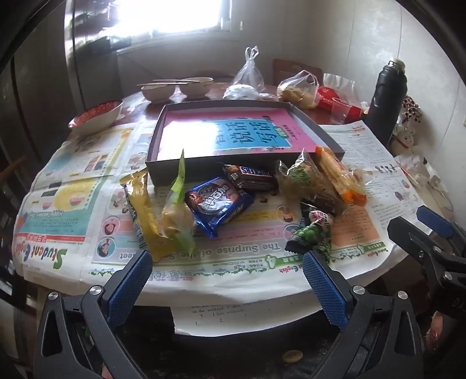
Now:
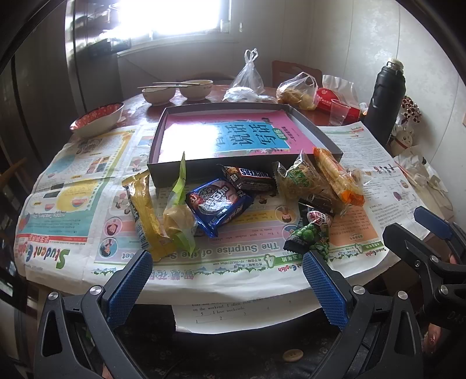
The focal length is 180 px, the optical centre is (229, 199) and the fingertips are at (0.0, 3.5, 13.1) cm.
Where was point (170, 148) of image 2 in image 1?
[169, 146]
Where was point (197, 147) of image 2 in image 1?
[196, 145]
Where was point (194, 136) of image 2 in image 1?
[194, 134]
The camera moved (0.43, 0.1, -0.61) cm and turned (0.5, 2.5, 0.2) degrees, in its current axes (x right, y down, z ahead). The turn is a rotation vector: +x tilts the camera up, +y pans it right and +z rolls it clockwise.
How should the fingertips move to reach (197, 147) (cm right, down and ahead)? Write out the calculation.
Same point in image 1: (196, 145)
Lens distortion: small
Without the rotation = (196, 145) rotated by (-0.5, -2.5, -0.2) degrees = (188, 146)
Disparity in x = 188 - 197 = -9 px, too small to triangulate
Depth by eye: about 28.7 cm
Right of the camera: about -5.4 cm
Down from the camera: about -8.6 cm
Offset = (right, down, depth) - fingertips = (-5.4, -8.6, 28.7) - (0.0, 3.5, 13.1) = (-5.4, -12.1, 15.6) cm
Is that point where the fingertips would close? no
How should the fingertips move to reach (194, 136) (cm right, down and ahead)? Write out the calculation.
Same point in image 1: (194, 134)
Lens distortion: small
Without the rotation = (194, 134) rotated by (-0.5, -2.5, -0.2) degrees = (186, 135)
Disparity in x = 186 - 194 = -8 px, too small to triangulate
Depth by eye: about 31.2 cm
Right of the camera: about -6.4 cm
Down from the camera: about -11.5 cm
Offset = (right, down, depth) - fingertips = (-6.4, -11.5, 31.2) - (0.0, 3.5, 13.1) = (-6.4, -15.0, 18.1) cm
Is that point where the fingertips would close? no
